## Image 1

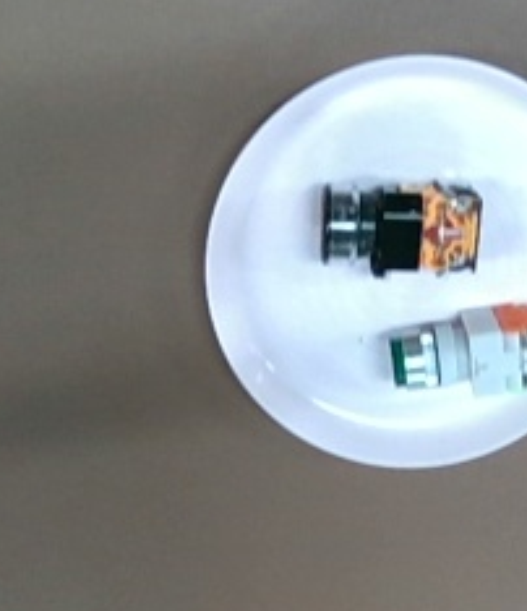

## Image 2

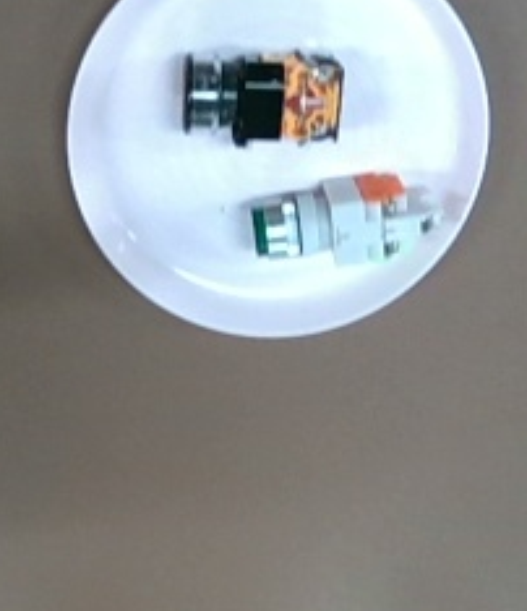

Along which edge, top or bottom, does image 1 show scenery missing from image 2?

Top.

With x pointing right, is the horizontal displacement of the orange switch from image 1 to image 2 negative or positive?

Negative.

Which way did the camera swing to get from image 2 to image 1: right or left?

Left.

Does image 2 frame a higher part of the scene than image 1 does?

No.

